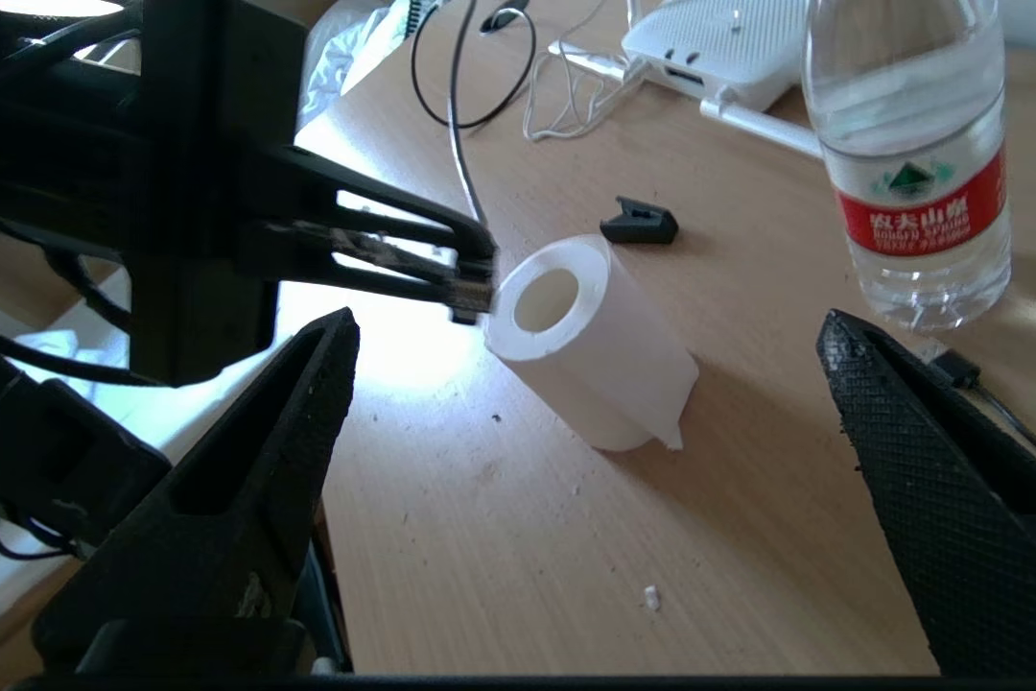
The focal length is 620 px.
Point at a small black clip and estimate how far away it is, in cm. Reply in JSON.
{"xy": [639, 222], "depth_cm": 42.1}
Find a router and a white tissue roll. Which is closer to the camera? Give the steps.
Router: pixel (741, 54), depth ≈ 44.4 cm
White tissue roll: pixel (585, 345), depth ≈ 29.3 cm
Compare the depths: 29.3 < 44.4
Answer: white tissue roll
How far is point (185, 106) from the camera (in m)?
0.17
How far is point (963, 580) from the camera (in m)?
0.08
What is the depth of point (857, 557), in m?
0.25
